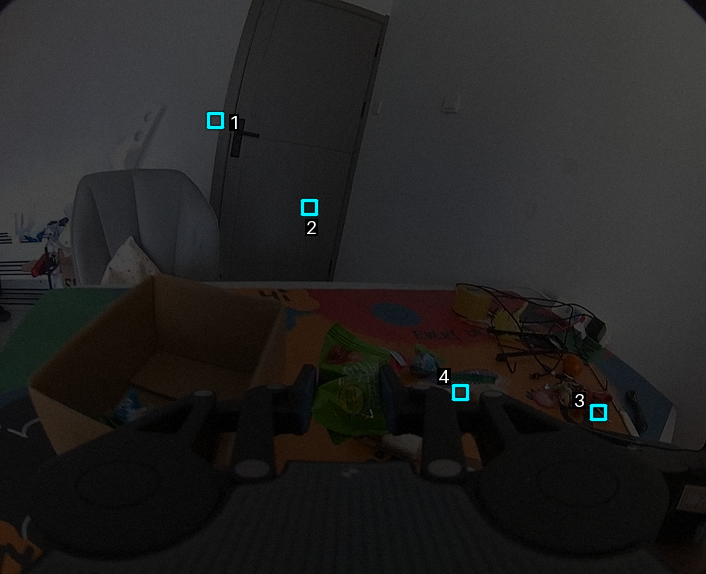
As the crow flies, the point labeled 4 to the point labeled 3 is 11 inches.
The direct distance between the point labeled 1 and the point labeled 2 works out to 32 inches.
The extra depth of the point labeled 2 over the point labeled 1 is 19 inches.
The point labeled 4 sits 14 inches from the camera.
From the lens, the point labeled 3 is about 16 inches away.
